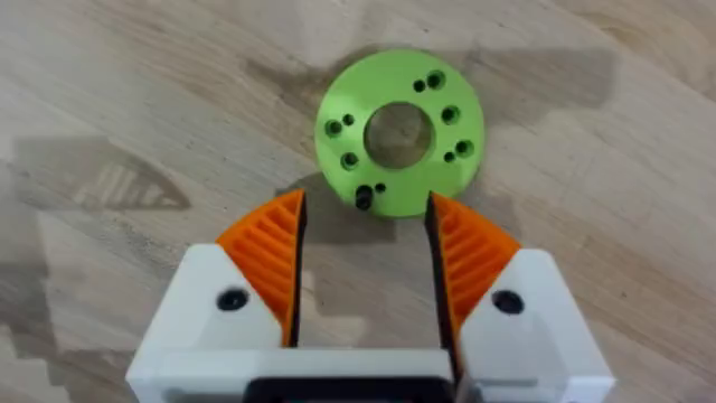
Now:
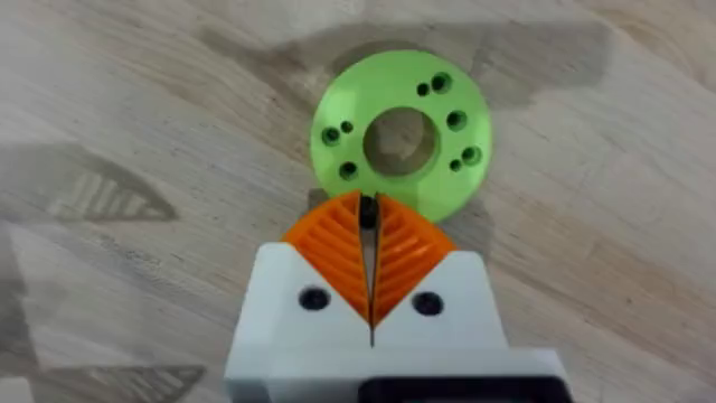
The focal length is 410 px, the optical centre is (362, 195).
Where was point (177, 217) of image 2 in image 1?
[189, 207]
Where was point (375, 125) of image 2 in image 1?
[374, 119]
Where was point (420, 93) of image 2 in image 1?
[416, 89]
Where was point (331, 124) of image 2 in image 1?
[334, 117]
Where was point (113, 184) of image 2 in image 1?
[133, 175]
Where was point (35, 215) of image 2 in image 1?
[61, 203]
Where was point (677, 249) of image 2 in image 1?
[669, 243]
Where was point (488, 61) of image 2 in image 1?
[479, 60]
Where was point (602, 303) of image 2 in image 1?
[597, 297]
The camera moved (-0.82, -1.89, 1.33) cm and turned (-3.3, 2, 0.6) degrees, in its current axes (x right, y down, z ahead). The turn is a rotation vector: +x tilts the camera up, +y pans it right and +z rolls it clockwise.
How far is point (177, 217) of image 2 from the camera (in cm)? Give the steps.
Match in image 1: (189, 207)
Lens distortion: small
Corrected for the turn = (189, 207) rotated by (3.3, -2, -0.6) degrees = (172, 185)
Parallax in y = 185 - 217 = -32 px
Pixels from centre = 185 - 195 = -10 px
Depth = (focal length · move down - pixels from centre · move ahead) / parallax = (410 · (-1.89) - (-10) · 1.33) / (-32) = (-774.9 - (-13.3)) / (-32) = -761.6 / (-32) = 23.8 cm
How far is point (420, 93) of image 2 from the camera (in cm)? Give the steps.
Match in image 1: (416, 89)
Lens distortion: small
Corrected for the turn = (416, 89) rotated by (3.3, -2, -0.6) degrees = (401, 63)
Parallax in y = 63 - 93 = -30 px
Pixels from centre = 63 - 195 = -132 px
Depth = (focal length · move down - pixels from centre · move ahead) / parallax = (410 · (-1.89) - (-132) · 1.33) / (-30) = (-774.9 - (-175.56)) / (-30) = -599.34 / (-30) = 20.0 cm
